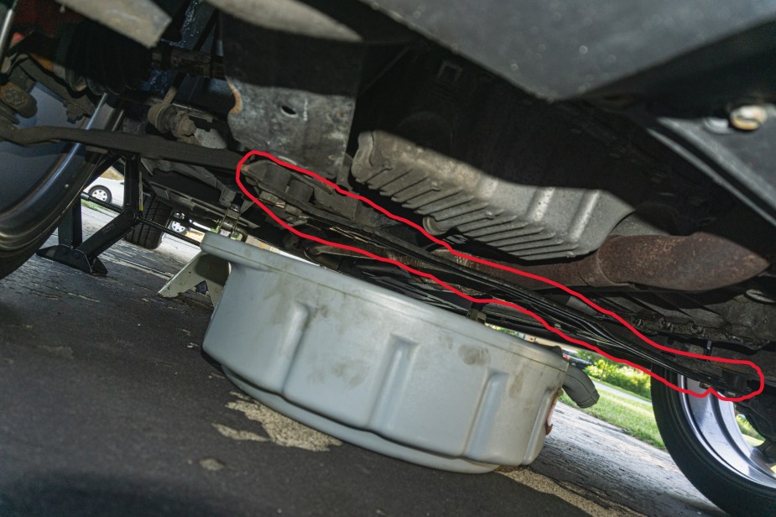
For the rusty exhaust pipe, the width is 5.7 cm.
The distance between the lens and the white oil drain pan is 77.2 cm.
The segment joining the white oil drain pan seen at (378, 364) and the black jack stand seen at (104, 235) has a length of 100.3 cm.
